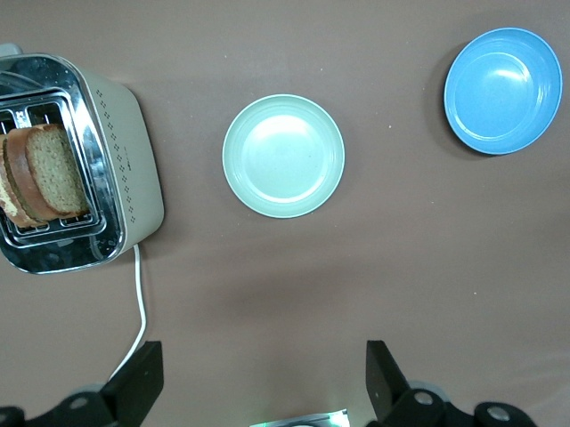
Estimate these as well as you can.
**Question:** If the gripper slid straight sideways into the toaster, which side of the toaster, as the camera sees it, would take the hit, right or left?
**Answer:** Right

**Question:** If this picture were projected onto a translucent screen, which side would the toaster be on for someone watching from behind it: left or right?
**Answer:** Right

